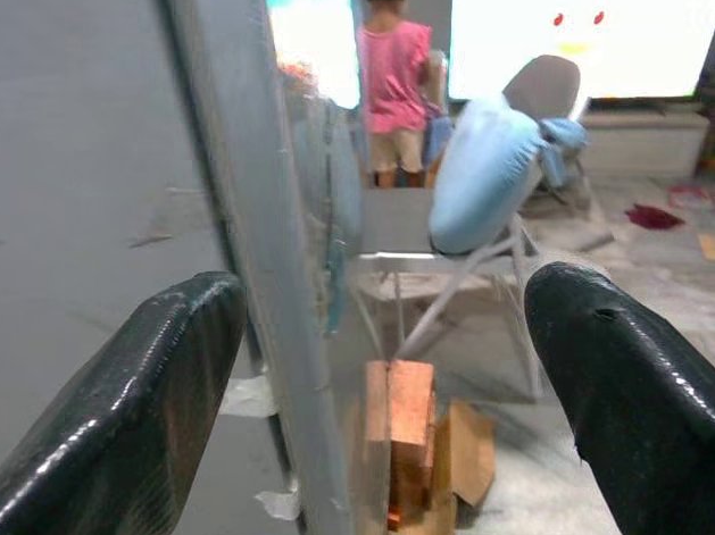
Question: Range to pixel (x=229, y=286)? Roughly is fine.
Answer: 9 cm

Question: depth of pixel (x=165, y=55)
Roughly is fine.
Answer: 19 cm

Question: distance from camera to pixel (x=198, y=409)? Roughly is fine.
Answer: 8 cm

Question: How distant is pixel (x=98, y=63) from pixel (x=40, y=161)? Roughly is fine.
Answer: 6 cm

